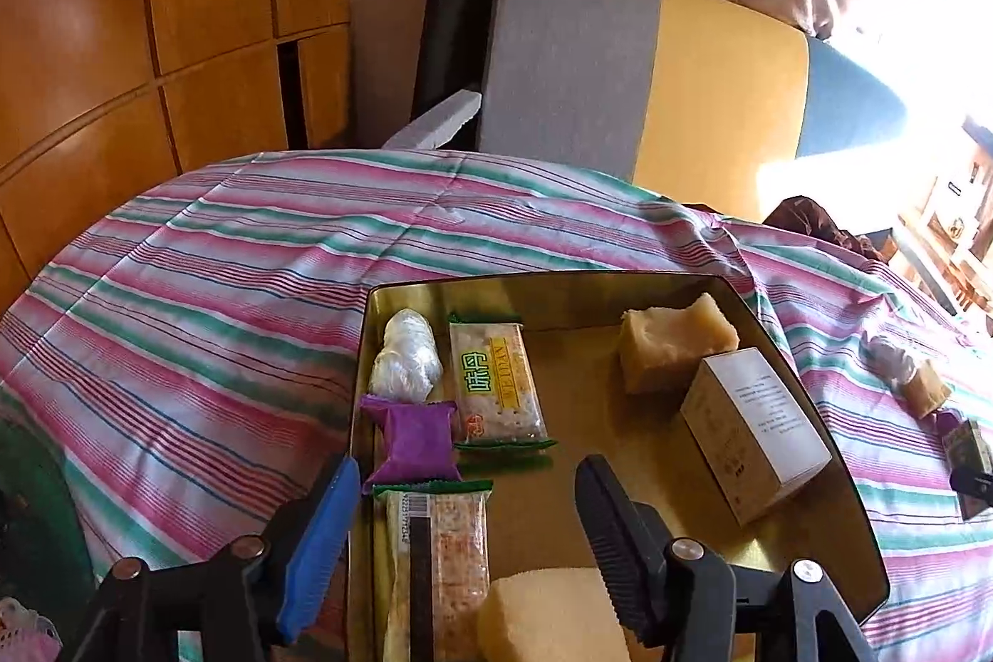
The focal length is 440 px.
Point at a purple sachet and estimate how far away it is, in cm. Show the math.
Pixel: (417, 442)
Opposite edges: (407, 403), (412, 483)
Size in pixels = sqrt((412 - 407)**2 + (483 - 403)**2) = 80 px
Actual size ~ 4.4 cm
Distance from the camera = focal length * actual size / size in pixels = 440 * 4.4 / 80 = 24.2 cm
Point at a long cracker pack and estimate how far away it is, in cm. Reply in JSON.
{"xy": [437, 574], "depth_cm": 17.9}
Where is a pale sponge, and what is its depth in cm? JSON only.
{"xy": [558, 645], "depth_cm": 13.4}
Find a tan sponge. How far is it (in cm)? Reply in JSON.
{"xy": [672, 339], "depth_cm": 26.9}
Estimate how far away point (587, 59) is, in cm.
79.7
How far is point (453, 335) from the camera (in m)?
0.303
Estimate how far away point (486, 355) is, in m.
0.287
